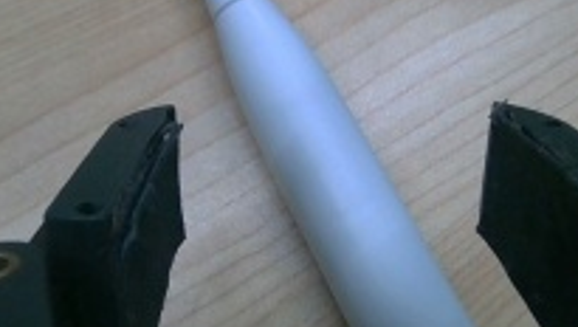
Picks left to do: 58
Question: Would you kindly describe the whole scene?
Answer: A smooth, pale bluish-white object with a long rounded body lies diagonally across a light wood-grain surface. Two black gripper jaws are open on either side of it, and the object narrows toward the top of the view.

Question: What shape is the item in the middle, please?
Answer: Long, tapered cylinder

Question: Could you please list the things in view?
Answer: Pale rod-like object, two dark gripper jaws, wood-grain surface

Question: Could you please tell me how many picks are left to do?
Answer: There are 58 picks left to do.

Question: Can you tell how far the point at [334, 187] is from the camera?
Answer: ~5.7 in

